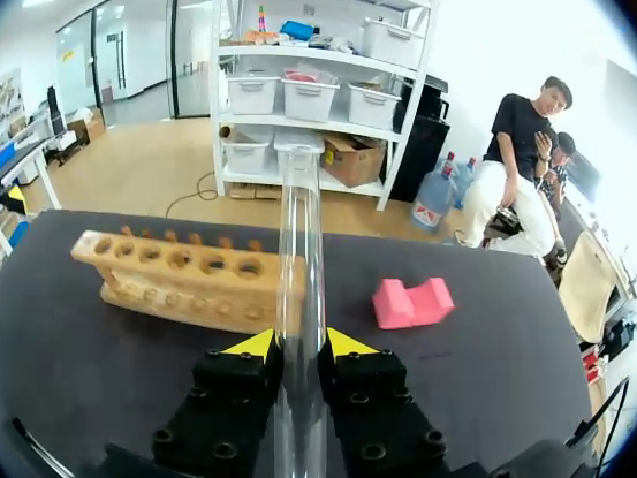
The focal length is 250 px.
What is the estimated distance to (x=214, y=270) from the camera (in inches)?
6.82

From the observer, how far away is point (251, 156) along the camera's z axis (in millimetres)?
1411

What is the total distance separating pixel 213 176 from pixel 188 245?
5.878 ft

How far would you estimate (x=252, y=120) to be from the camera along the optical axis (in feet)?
4.00

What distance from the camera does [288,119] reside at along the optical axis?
48.46 inches

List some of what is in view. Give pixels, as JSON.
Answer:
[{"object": "clear glass test tube", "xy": [300, 229]}]

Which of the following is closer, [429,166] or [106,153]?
[429,166]

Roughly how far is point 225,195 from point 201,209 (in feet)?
0.68

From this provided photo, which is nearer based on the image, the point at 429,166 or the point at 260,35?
the point at 260,35

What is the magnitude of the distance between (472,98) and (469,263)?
1.89 metres

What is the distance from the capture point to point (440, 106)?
4.615ft

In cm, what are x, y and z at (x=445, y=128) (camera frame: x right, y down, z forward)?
(87.7, -75.9, 138.8)

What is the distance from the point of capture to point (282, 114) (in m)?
1.24

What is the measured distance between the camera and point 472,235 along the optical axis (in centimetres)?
114.7

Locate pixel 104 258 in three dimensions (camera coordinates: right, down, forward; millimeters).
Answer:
(-191, 17, 155)

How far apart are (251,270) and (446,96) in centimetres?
201.6

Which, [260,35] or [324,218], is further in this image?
[324,218]

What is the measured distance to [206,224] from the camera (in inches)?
12.65
